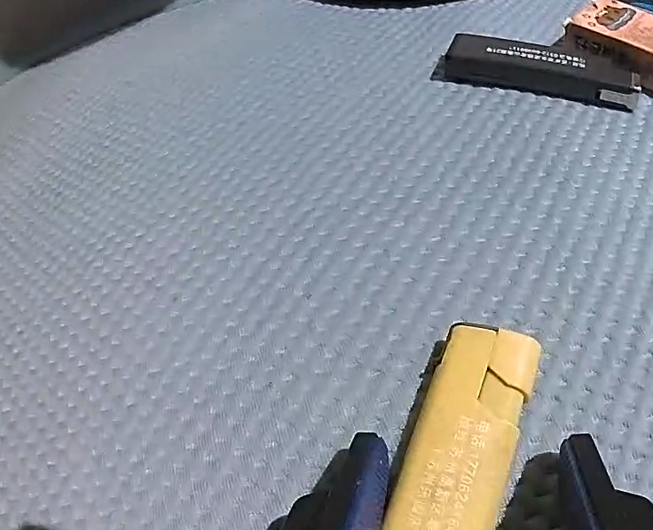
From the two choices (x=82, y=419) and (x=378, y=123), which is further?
(x=378, y=123)

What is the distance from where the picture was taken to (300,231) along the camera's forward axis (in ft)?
0.574

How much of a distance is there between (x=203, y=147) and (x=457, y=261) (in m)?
0.115

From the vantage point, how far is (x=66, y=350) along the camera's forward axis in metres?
0.163

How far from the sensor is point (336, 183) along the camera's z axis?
0.610 ft

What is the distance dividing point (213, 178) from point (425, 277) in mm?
91

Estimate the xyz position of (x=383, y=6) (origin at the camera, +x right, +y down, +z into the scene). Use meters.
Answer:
(0.024, -0.141, 0.274)

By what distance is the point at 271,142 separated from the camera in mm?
207

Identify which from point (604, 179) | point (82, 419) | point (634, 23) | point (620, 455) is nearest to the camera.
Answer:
point (620, 455)

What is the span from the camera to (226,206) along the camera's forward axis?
0.618 ft

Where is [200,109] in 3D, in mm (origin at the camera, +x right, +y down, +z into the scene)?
(-58, -68, 231)

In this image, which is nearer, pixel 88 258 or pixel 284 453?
pixel 284 453

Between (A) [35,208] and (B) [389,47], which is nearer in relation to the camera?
(A) [35,208]

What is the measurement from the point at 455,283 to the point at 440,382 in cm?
3.8

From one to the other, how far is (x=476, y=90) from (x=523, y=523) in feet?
0.554

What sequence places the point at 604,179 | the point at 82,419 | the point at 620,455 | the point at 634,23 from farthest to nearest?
the point at 634,23, the point at 604,179, the point at 82,419, the point at 620,455

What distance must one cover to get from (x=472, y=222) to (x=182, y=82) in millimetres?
163

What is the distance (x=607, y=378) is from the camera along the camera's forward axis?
0.409 ft

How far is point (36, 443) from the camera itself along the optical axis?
144 millimetres

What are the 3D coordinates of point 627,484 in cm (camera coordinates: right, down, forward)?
(6.9, 5.2, 10.6)

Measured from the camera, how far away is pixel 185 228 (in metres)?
0.186

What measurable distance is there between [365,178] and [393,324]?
6.0 cm

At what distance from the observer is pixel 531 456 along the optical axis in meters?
0.116
